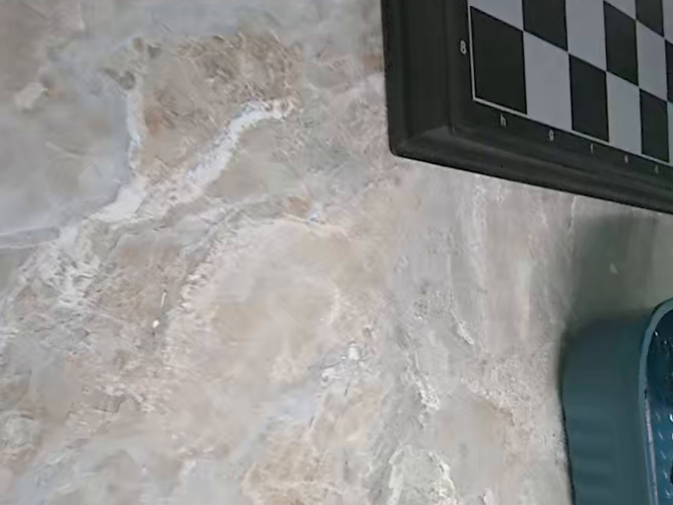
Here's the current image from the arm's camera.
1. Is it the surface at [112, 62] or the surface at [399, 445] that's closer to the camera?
the surface at [112, 62]
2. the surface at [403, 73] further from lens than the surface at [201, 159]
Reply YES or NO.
YES
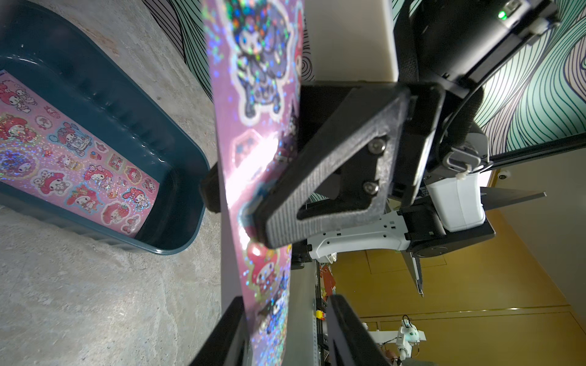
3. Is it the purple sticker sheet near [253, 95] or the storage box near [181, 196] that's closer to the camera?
the purple sticker sheet
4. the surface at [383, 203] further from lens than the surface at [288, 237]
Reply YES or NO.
YES
